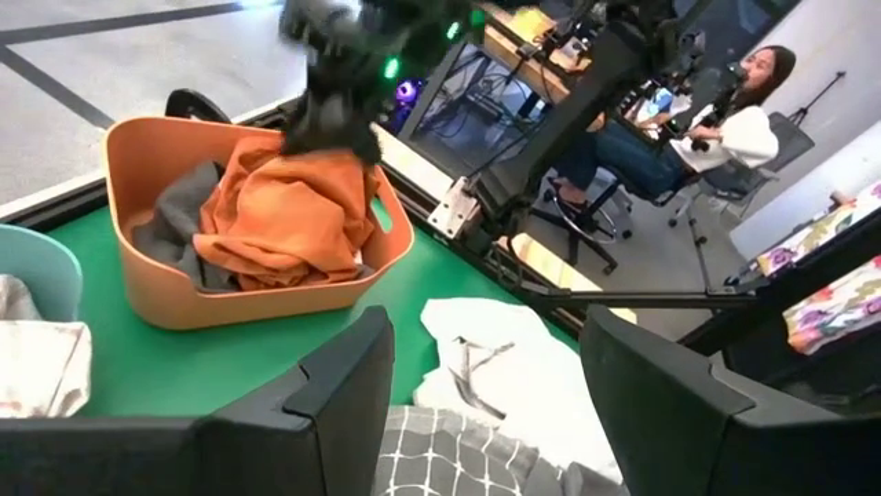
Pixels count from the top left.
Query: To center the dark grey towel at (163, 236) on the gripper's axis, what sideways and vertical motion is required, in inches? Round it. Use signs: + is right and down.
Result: -11, 3
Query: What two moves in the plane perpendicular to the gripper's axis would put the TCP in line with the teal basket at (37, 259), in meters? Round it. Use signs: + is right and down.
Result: -0.30, 0.06
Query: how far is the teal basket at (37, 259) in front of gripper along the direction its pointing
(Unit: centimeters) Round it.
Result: 19
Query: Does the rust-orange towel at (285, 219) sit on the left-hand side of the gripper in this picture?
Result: Yes
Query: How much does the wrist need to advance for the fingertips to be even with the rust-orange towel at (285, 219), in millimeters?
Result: 318
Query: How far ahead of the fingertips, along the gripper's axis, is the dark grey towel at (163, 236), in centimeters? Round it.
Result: 30
